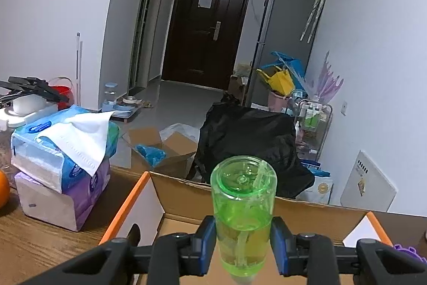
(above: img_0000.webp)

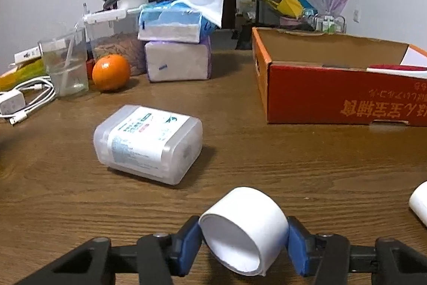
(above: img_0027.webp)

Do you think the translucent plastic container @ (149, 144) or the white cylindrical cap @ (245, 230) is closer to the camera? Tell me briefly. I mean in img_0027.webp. The nearer one is the white cylindrical cap.
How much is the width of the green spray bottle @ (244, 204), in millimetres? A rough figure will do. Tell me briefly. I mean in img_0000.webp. It's about 27mm across.
